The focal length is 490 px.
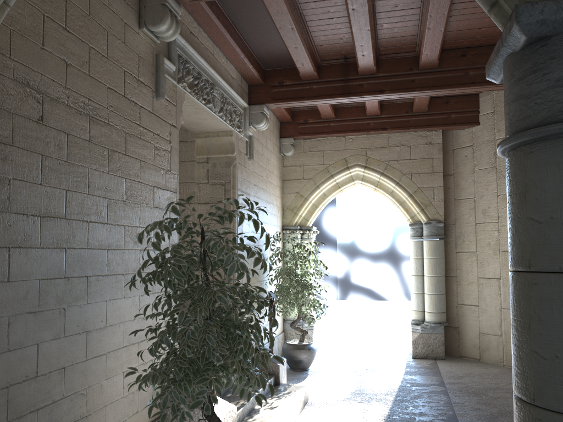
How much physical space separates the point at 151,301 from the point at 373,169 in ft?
13.7

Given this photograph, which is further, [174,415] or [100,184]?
[100,184]

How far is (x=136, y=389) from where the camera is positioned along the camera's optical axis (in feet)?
9.34

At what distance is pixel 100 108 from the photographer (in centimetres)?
256

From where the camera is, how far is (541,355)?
0.83m

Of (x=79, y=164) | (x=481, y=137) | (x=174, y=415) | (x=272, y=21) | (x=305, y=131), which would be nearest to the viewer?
(x=174, y=415)

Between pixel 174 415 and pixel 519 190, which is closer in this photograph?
pixel 519 190

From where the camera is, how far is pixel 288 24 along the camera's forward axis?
3.85 meters

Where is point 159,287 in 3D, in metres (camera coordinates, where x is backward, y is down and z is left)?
(-3.16, 0.35, 0.79)

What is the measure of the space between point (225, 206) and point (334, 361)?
259 centimetres

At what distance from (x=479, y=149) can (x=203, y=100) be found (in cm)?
380

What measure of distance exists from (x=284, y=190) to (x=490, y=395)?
3585 mm

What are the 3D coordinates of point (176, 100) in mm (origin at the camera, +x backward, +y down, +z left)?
(-3456, -943, 747)

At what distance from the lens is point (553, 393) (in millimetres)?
813

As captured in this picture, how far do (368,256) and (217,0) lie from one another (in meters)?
5.38

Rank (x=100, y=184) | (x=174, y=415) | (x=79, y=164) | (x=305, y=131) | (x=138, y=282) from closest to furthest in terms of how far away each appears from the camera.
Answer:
1. (x=174, y=415)
2. (x=79, y=164)
3. (x=100, y=184)
4. (x=138, y=282)
5. (x=305, y=131)

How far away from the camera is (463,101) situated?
6.12 m

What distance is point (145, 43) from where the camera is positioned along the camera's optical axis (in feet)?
9.96

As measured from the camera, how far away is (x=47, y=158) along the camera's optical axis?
2.15 m

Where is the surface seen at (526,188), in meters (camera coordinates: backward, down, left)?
(-0.87, -0.08, -0.44)

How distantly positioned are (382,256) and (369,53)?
4.42 m

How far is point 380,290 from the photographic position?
821cm

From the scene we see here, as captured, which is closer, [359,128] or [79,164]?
[79,164]
